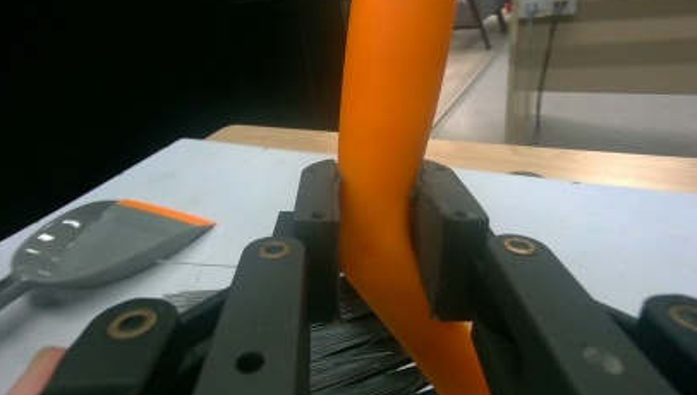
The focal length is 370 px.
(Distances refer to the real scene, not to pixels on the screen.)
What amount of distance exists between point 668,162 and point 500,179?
17.0cm

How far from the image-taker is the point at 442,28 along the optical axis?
3.27 inches

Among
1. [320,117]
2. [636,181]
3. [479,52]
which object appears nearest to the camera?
[636,181]

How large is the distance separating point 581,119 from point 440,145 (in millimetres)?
1094

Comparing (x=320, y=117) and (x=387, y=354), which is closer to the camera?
(x=387, y=354)

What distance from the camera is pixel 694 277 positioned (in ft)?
0.828

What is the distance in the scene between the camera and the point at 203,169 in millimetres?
533

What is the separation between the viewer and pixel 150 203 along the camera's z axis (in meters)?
0.471

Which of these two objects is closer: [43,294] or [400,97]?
[400,97]

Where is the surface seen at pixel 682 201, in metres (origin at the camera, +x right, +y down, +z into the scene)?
(0.282, 0.004, 0.315)

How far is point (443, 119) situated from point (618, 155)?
177.0 cm

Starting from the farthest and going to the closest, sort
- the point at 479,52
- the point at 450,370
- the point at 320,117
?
the point at 479,52
the point at 320,117
the point at 450,370

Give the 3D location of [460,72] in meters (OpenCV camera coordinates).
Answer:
(0.819, -0.908, 2.716)

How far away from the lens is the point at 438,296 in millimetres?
81

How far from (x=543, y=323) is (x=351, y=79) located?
63 mm

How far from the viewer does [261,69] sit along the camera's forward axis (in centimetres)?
130.4

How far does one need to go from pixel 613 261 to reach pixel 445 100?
2.195 metres

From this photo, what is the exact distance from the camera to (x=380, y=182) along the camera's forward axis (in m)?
0.090

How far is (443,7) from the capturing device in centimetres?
8.2

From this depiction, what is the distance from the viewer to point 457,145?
1.614 feet

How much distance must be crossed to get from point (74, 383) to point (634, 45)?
1482 mm

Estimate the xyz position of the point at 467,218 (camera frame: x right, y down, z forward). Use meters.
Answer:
(0.024, 0.004, 0.074)

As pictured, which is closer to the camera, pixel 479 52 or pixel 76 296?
pixel 76 296
